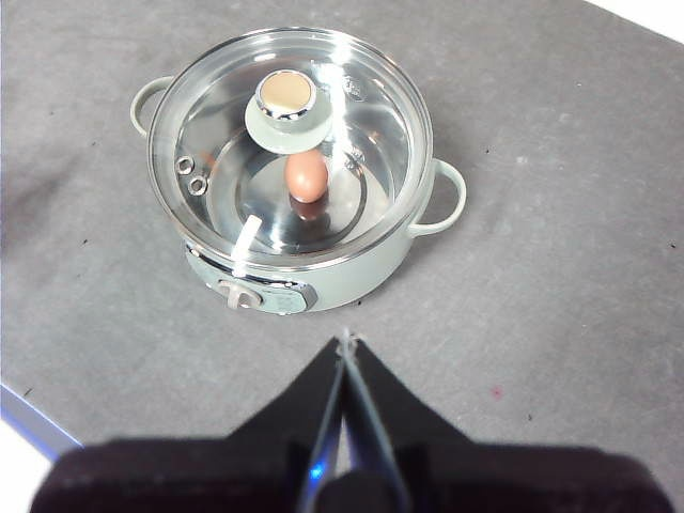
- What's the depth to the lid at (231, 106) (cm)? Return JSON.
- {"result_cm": 45.7}
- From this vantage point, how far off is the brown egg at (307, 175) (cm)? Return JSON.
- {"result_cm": 44.6}
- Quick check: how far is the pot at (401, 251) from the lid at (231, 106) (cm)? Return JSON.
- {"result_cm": 21.2}
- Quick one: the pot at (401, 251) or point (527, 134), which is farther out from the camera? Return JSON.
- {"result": "point (527, 134)"}
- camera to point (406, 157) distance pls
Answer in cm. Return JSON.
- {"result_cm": 42.6}
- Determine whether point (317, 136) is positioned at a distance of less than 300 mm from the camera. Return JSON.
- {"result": false}
